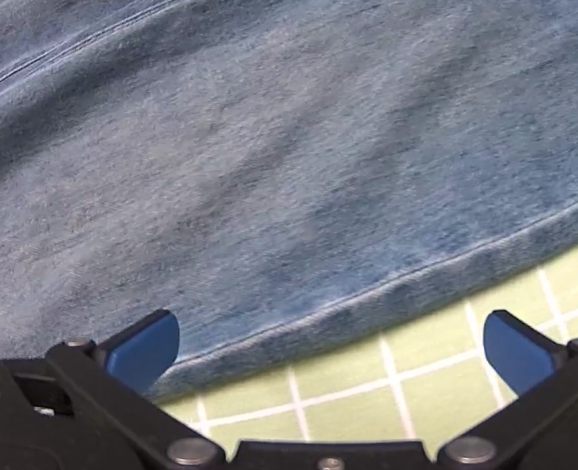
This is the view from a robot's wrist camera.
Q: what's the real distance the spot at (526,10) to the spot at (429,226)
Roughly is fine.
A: 0.15 m
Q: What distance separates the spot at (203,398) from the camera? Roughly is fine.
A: 0.19 m
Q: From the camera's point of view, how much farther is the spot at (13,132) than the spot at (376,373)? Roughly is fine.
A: 0.05 m
